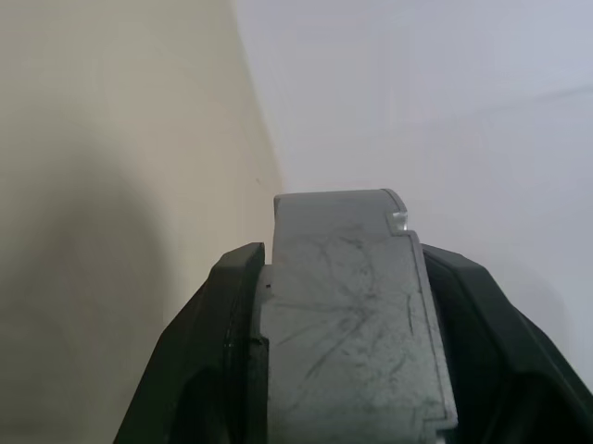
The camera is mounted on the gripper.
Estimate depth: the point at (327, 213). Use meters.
Somewhere near 0.086 meters.
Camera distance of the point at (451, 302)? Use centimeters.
That's 6.8 centimeters.
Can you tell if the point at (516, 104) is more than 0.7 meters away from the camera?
No.
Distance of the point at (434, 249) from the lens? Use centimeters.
It's about 8.1 centimeters away.
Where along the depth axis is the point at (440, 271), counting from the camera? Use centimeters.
Depth: 7.3 centimeters.
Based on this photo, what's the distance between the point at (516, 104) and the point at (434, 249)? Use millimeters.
Around 505 millimeters.
